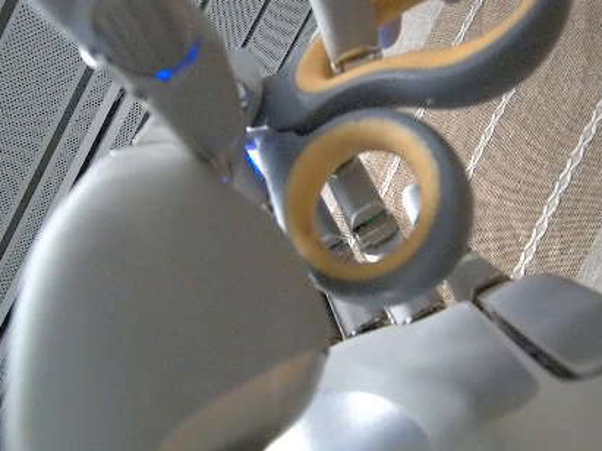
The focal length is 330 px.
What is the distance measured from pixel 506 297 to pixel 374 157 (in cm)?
47.9

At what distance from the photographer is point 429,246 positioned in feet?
0.219

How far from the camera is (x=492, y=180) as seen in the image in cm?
42.6

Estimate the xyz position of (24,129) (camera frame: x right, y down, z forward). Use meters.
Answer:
(-0.792, -0.251, 1.034)

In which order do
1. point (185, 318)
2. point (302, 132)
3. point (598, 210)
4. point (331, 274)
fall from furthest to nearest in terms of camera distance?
point (598, 210), point (302, 132), point (331, 274), point (185, 318)

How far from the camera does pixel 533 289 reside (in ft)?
0.240

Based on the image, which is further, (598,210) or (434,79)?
(598,210)

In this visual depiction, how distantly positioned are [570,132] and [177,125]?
0.491 meters

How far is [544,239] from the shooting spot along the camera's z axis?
37.5cm

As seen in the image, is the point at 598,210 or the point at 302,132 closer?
the point at 302,132

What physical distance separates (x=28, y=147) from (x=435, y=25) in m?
1.151

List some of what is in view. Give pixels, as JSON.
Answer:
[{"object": "scissors", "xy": [381, 192]}]

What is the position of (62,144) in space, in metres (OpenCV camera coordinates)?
(-0.738, -0.229, 1.105)

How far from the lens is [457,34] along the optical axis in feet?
1.685

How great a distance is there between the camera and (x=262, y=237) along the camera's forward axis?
0.205 ft

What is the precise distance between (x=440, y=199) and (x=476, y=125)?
0.467 metres

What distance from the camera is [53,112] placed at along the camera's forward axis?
41.79 inches

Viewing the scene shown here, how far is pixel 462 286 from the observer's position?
11.7 centimetres
